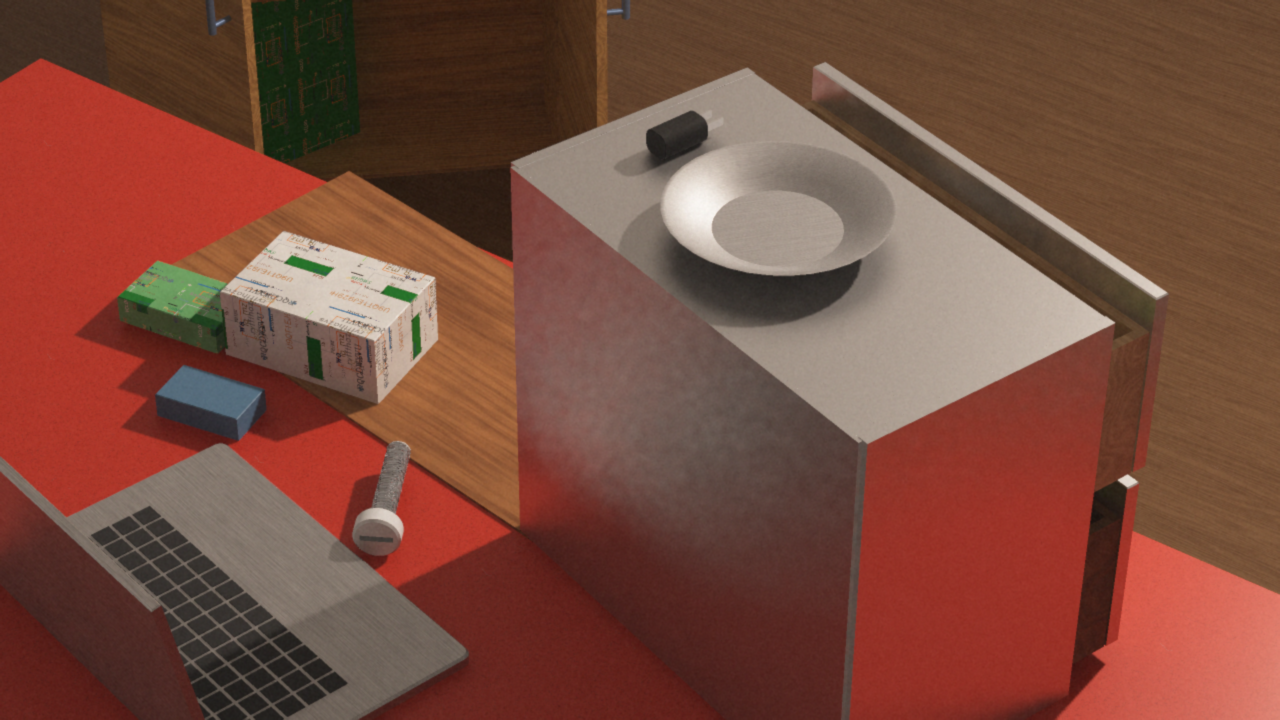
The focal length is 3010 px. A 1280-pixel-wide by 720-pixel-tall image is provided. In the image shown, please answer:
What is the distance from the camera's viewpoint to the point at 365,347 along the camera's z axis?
245.3 cm

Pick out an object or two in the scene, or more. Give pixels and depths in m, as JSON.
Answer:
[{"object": "laptop", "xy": [221, 597], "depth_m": 2.282}, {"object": "plug", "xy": [680, 133], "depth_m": 2.155}]

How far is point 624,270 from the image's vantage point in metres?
2.071

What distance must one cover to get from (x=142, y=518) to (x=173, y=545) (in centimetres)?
4.3

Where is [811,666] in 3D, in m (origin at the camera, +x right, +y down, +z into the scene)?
(0.118, 0.210, 2.061)

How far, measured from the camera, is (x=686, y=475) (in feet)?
6.911

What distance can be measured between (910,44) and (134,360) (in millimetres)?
2353

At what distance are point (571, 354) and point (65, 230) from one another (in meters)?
0.694

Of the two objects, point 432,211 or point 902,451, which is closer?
point 902,451

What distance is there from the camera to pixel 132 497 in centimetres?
237.5

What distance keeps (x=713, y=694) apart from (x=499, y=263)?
584 mm

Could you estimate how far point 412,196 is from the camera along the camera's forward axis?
4339 mm

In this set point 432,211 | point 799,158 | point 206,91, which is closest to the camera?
point 799,158

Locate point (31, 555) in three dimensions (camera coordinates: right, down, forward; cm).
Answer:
(-43.9, 14.1, 216.8)

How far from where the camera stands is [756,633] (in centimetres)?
210.8

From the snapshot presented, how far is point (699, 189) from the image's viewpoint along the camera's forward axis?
6.912ft

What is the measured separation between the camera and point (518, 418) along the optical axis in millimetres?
2290
